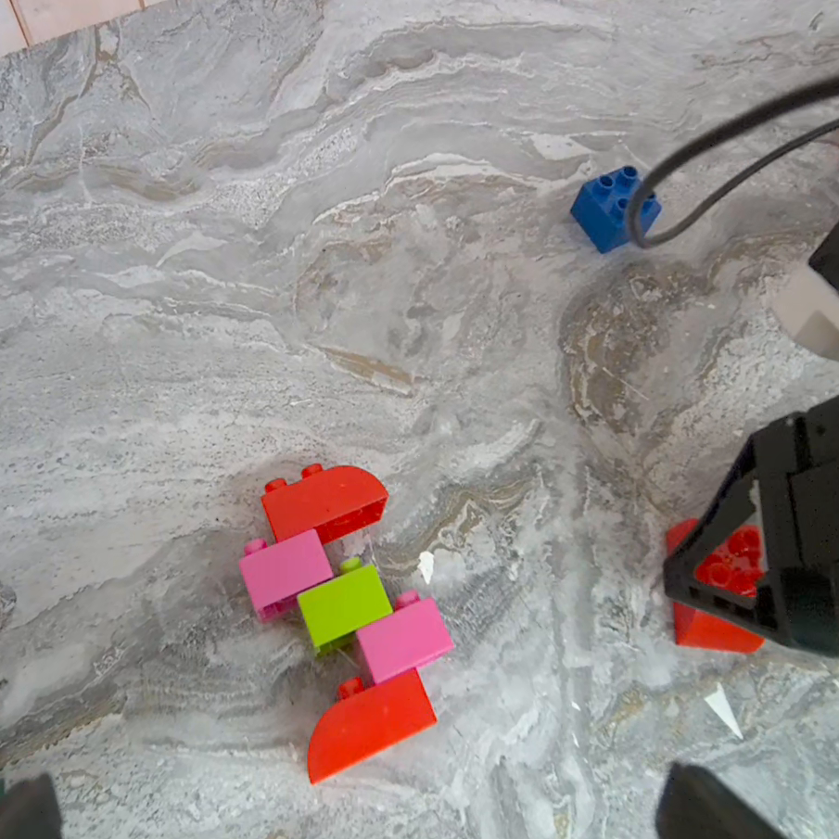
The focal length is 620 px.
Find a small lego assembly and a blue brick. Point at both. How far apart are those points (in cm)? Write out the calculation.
Small lego assembly: at (379, 716), depth ≈ 21.7 cm
Blue brick: at (602, 197), depth ≈ 33.2 cm
Difference in the image plane ≈ 24.4 cm
Depth difference = 33.2 - 21.7 = 11.5 cm
Straight-line distance = sqrt(difference in the image plane^2 + depth difference^2) = sqrt(24.4^2 + 11.5^2) = 27.0 cm
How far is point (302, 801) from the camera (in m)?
0.234
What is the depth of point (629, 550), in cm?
27.8
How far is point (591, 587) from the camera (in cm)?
27.1
